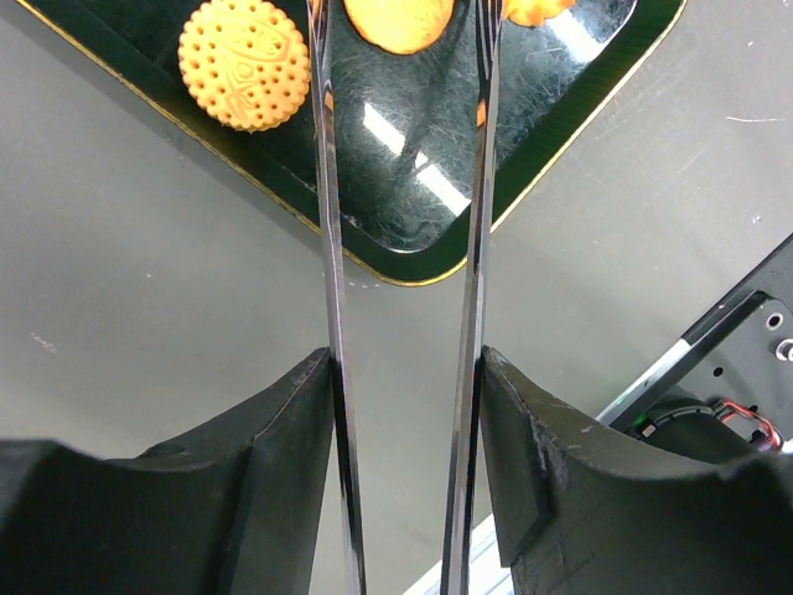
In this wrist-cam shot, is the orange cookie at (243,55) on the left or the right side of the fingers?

left

